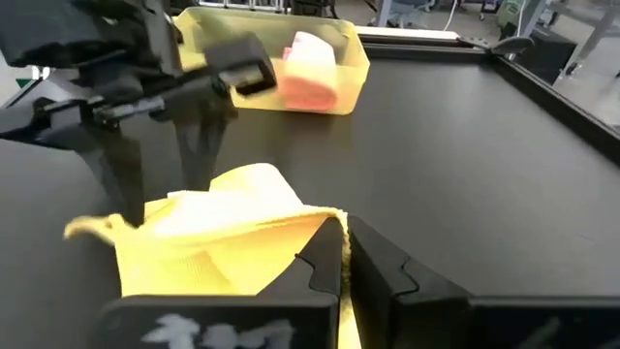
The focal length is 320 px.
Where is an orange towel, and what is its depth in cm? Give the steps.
Position in the image: (306, 83)
Opposite edges: (285, 71), (335, 71)
Apparent size = 335 − 285 = 50 px
Actual size ≈ 5.8 cm
Distance = focal length × actual size ÷ apparent size = 320 × 5.8 ÷ 50 = 37.1 cm
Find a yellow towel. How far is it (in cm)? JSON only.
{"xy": [170, 245], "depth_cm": 20.0}
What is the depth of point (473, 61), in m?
0.597
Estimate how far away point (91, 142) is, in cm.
20.3
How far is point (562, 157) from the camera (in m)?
0.385
